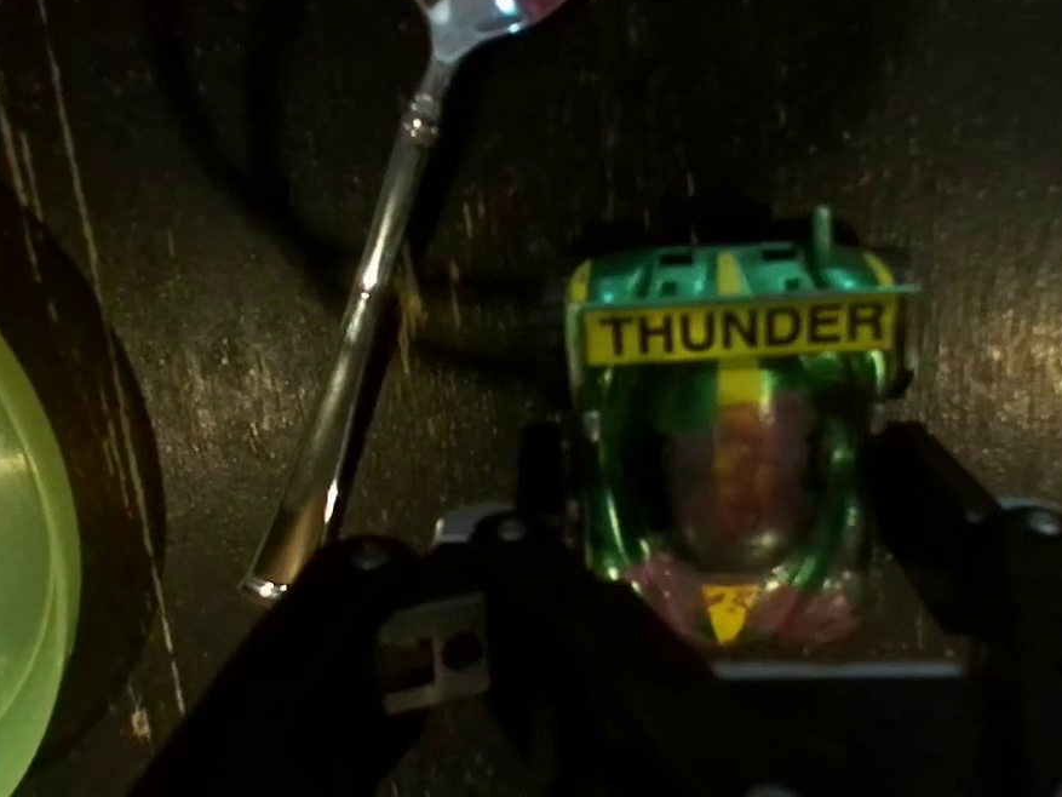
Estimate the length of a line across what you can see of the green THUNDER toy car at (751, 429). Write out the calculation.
True size ≈ 4.7 cm
Endpoints: (577, 435), (870, 426)
Size in pixels = √((870 − 577)² + (435 − 426)²) = 293 px
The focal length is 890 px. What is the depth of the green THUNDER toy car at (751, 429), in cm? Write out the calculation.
Depth = focal length × true size / size in pixels = 890 × 4.7 / 293 = 14.3 cm
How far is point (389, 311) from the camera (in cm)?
18.2
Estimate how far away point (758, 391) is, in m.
0.138
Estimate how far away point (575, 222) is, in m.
0.174
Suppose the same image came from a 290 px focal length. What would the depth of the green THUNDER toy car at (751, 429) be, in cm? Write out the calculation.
Depth = focal length × true size / size in pixels = 290 × 4.7 / 293 = 4.7 cm
